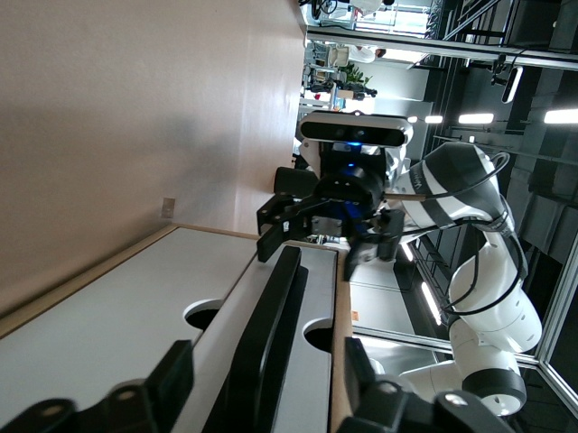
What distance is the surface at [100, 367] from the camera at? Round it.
18 centimeters
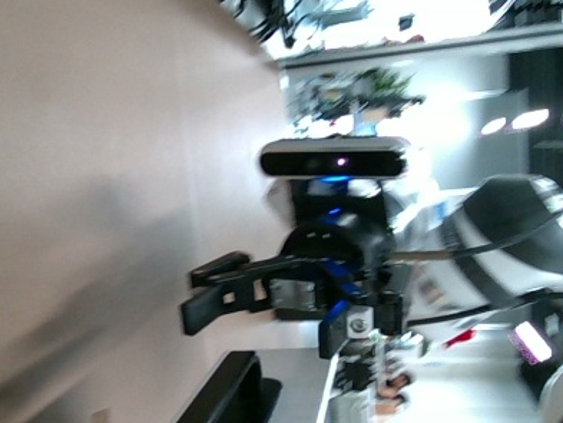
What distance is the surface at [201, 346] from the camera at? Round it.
68 centimeters
